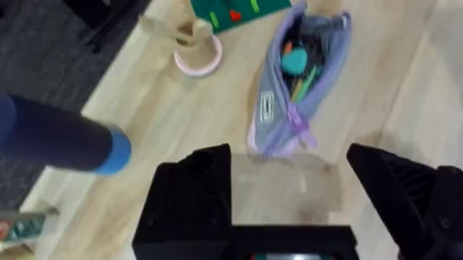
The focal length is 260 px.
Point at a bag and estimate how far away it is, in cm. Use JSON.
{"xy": [278, 128], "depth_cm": 32.5}
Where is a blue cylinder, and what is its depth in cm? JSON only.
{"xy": [51, 136], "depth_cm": 27.0}
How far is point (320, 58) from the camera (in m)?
0.39
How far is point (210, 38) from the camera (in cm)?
39.1
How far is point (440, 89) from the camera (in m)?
0.39
